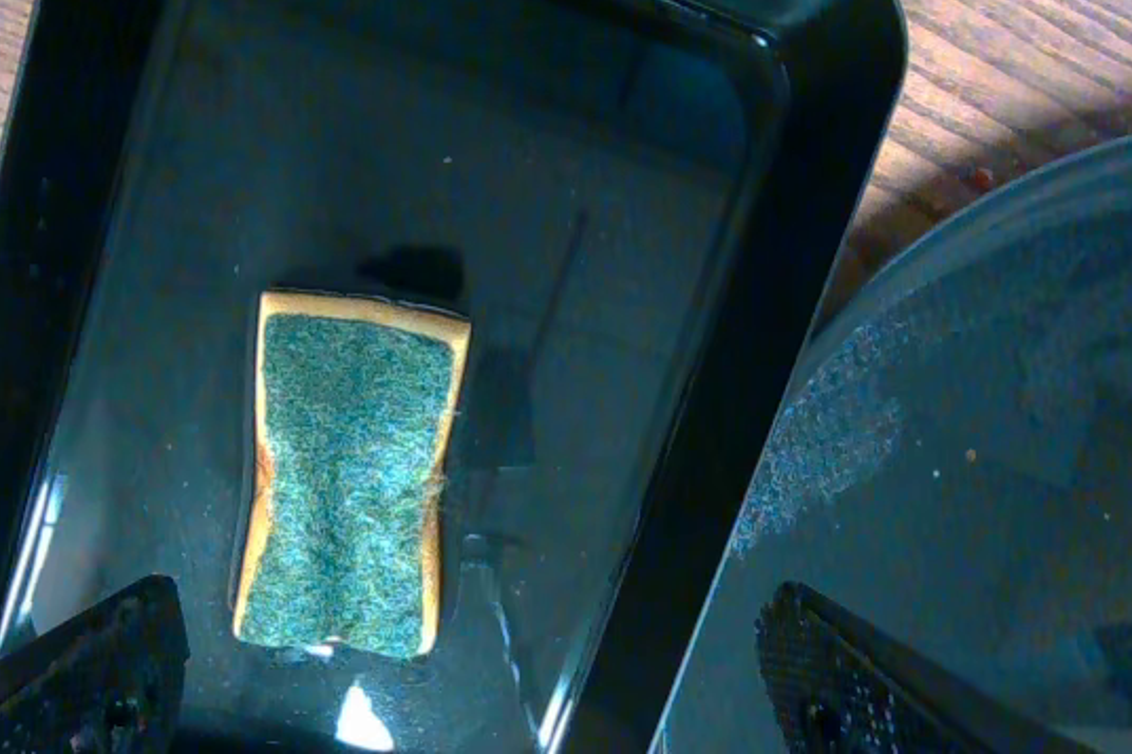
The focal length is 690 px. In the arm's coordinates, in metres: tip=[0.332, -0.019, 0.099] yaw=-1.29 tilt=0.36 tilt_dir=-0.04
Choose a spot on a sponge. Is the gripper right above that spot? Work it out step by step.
Sponge: pixel (353, 469)
Spot straight below the gripper: (433, 468)
Offset right in the image: about -0.021 m
Offset up in the image: about 0.001 m
Image right, in the arm's axes = (cos(yaw), sin(yaw)) = (cos(-1.29), sin(-1.29)) = (0.277, -0.961)
Image up, in the arm's axes = (-sin(yaw), cos(yaw)) = (0.961, 0.277)
Move = offset right * image right + offset up * image up = -0.021 * (0.277, -0.961) + 0.001 * (0.961, 0.277) = (-0.005, 0.020) m
Goal = tip + move = (0.332, -0.019) + (-0.005, 0.020) = (0.327, 0.001) m
Distance to move = sqrt((-0.005)^2 + 0.020^2) = 0.021 m
Lined up (within 0.02 m)? 0.021 >= 0.02, so no
